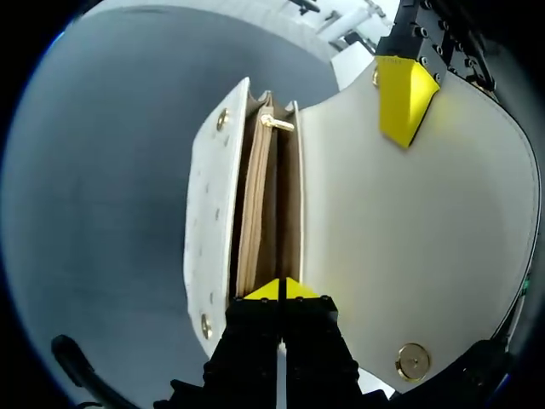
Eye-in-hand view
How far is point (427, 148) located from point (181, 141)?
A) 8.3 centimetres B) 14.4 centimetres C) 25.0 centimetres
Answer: C
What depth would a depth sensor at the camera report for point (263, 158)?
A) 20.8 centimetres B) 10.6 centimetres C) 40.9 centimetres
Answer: B
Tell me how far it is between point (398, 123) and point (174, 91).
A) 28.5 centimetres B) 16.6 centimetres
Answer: A
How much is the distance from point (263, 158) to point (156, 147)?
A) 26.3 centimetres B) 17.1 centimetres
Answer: B
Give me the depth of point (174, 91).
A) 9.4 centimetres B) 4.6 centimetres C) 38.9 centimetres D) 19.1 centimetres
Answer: D
